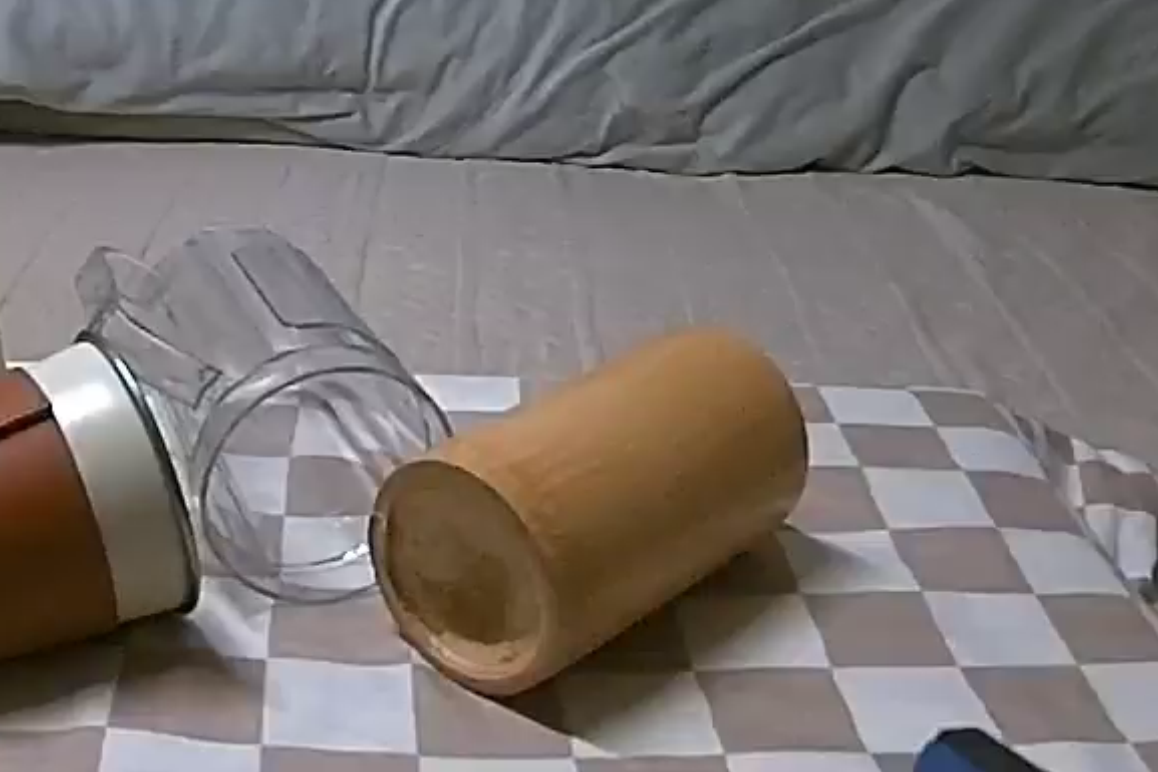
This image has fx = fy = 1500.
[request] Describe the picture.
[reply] A wooden cylinder, a clear container with a handle and a brown and white cylindrical object lie on a checkered cloth, with wrinkled grey fabric behind them.
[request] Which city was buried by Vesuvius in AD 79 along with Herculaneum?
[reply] Pompeii was buried along with Herculaneum.
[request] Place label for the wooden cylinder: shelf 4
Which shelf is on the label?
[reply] The label says shelf 4.
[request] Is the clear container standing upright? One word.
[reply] No
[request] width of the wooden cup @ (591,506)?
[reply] About 6 cm.
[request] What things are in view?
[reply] There is a wooden cylinder, a clear container with a handle, a brown and white cylindrical object, a checkered cloth, wrinkled grey fabric and part of a dark blue object.
